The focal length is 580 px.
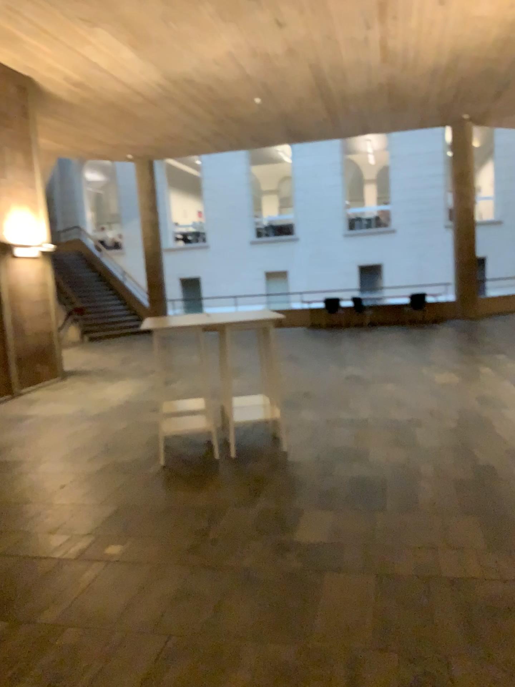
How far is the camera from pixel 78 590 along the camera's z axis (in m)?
2.97

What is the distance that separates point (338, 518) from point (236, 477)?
1.04m

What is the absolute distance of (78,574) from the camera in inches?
123

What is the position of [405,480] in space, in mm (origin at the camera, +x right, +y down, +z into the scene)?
(1039, 985, 4102)

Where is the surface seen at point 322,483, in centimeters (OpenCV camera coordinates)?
(46, 102, 416)

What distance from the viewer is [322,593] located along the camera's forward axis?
9.10 feet

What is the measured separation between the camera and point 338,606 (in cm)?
266

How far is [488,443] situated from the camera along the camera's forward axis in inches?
186

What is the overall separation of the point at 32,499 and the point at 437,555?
9.38 ft

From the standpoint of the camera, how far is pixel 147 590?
2.91m

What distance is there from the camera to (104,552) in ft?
11.0

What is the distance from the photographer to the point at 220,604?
2.74 metres

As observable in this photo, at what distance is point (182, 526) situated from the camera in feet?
11.9

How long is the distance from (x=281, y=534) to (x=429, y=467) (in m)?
1.47

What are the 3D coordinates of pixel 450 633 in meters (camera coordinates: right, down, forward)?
(0.81, 1.22, 2.43)
